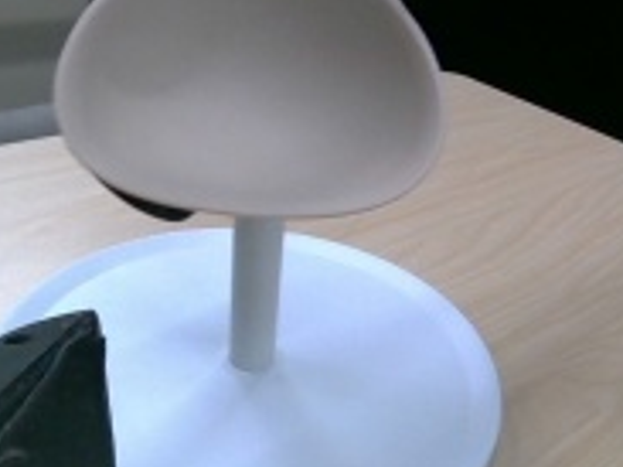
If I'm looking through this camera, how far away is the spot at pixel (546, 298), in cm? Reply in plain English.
The spot at pixel (546, 298) lies at roughly 38.8 cm from the camera.
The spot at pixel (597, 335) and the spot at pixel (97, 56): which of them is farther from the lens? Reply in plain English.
Ranking the spot at pixel (597, 335) and the spot at pixel (97, 56) by depth, the farther comes out as the spot at pixel (597, 335).
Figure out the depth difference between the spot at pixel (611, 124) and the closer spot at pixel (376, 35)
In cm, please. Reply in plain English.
Behind the spot at pixel (376, 35), at a greater camera distance, sits the spot at pixel (611, 124), by 113.8 cm.
